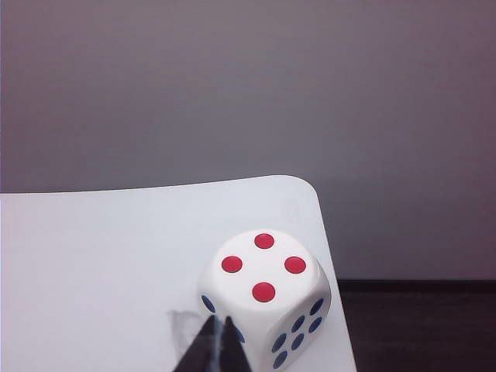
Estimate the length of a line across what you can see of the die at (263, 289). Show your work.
Actual size ≈ 11.1 cm
Edge pixels: (225, 242), (309, 344)
Size in pixels = √((309 − 225)² + (344 − 242)²) = 132 px
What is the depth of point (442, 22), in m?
0.652
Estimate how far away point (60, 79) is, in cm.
73.0
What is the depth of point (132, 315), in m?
0.332
